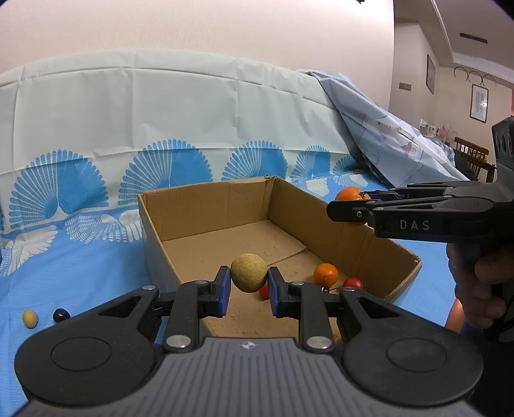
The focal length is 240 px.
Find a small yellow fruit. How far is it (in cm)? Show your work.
Position in the image: (249, 268)
Edge pixels: (248, 253), (248, 292)
Size in pixels = 292 − 253 = 39 px
Real size ≈ 2.4 cm
Depth = focal length × real size ÷ size in pixels = 240 × 2.4 ÷ 39 = 14.8 cm
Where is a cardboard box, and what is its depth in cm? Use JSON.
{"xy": [197, 227], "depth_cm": 45.3}
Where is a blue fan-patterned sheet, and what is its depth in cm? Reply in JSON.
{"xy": [75, 262], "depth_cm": 35.6}
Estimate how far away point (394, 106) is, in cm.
241.9
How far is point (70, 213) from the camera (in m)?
0.455
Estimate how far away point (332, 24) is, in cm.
98.2
